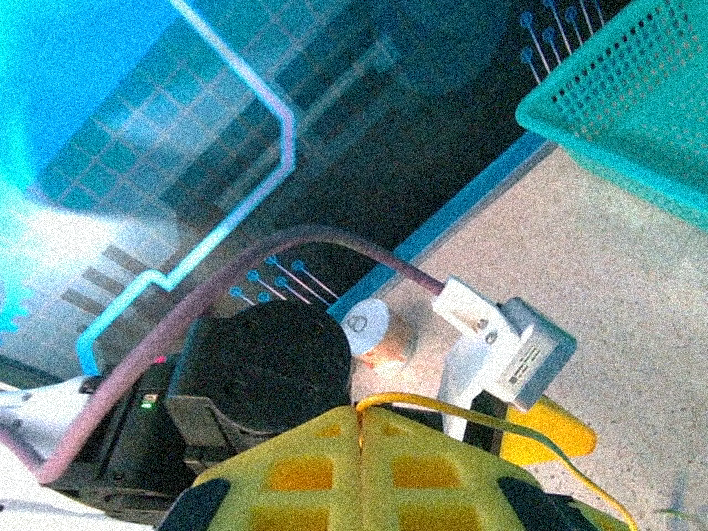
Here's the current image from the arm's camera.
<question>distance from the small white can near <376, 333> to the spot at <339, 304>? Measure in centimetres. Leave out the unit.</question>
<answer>20.3</answer>
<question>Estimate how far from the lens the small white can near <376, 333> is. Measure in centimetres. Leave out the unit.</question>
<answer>49.6</answer>
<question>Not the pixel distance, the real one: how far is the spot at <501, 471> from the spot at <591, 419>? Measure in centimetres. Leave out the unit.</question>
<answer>36.3</answer>
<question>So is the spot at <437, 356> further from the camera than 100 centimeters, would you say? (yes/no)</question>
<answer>no</answer>
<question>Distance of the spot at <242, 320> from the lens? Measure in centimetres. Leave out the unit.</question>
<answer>17.6</answer>
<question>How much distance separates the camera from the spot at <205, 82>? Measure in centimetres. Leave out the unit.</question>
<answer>48.3</answer>
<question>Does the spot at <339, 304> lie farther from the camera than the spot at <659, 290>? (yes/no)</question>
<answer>yes</answer>
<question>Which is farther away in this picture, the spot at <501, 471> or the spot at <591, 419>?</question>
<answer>spot at <591, 419></answer>
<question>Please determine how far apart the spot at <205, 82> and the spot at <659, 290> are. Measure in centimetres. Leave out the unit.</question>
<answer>50.9</answer>
